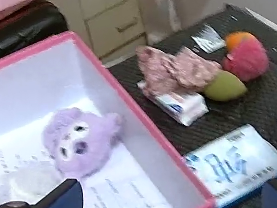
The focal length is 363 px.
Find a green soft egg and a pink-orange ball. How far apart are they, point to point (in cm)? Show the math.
Green soft egg: pixel (225, 85), depth ≈ 45.8 cm
Pink-orange ball: pixel (246, 51), depth ≈ 47.2 cm
Gap across the image ≈ 5.6 cm
Depth gap = 47.2 − 45.8 = 1.4 cm
Straight-line distance = √(gap across the image² + depth gap²) = √(5.6² + 1.4²) = 5.8 cm
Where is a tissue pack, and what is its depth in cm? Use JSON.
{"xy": [184, 107], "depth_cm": 44.9}
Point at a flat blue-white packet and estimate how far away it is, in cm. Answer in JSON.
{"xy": [237, 170], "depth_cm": 38.1}
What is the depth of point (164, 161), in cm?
31.4
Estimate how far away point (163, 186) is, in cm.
35.5
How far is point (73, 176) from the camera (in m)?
0.38
